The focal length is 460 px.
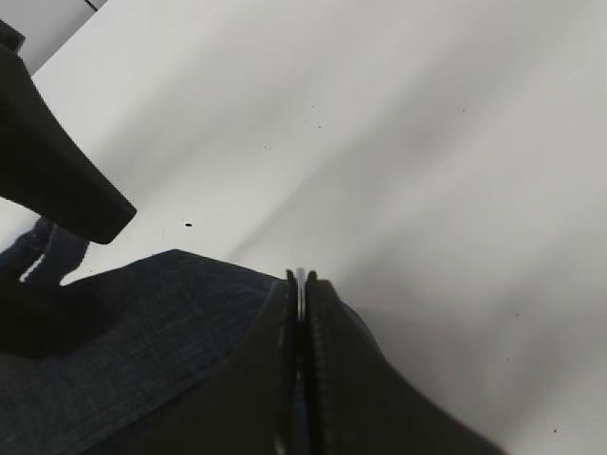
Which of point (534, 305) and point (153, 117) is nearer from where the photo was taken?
point (534, 305)

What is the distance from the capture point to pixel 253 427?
6.1 cm

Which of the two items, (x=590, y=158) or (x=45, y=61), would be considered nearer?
(x=590, y=158)

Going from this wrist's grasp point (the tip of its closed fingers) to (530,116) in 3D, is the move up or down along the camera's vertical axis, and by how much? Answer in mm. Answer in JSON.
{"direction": "up", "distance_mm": 88}

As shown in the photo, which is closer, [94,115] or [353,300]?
[353,300]

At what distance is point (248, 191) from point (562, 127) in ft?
0.77

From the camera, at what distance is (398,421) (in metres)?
0.06

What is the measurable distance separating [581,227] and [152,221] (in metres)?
0.34

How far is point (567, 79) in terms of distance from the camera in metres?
0.31

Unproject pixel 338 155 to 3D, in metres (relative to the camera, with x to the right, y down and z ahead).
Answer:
(0.026, -0.043, 0.369)

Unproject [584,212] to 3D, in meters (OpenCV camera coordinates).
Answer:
(0.163, 0.002, 0.274)

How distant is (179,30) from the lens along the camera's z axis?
54.2 centimetres

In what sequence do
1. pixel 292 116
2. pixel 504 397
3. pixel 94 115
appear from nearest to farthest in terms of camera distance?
pixel 504 397
pixel 292 116
pixel 94 115

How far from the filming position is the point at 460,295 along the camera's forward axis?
28.4cm

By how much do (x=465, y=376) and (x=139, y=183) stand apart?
0.34 metres

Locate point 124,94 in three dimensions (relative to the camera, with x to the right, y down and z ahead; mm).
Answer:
(-207, -133, 536)

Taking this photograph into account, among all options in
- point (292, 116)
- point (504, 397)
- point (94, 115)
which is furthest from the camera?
point (94, 115)

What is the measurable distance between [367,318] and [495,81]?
19.3 cm

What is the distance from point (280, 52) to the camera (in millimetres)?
451

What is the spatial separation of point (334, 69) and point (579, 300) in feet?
0.86

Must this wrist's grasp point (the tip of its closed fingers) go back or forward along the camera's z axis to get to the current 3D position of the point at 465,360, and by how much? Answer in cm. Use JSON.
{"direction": "forward", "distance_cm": 14.7}

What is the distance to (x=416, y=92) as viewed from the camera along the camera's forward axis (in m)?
0.36

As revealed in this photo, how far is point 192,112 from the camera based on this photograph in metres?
0.47

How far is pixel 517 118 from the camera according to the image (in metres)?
0.32

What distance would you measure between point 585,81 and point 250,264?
26.4cm

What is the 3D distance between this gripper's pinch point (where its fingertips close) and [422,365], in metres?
0.18

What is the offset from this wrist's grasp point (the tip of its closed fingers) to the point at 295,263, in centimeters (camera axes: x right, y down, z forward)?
(-0.6, 1.5, 22.2)
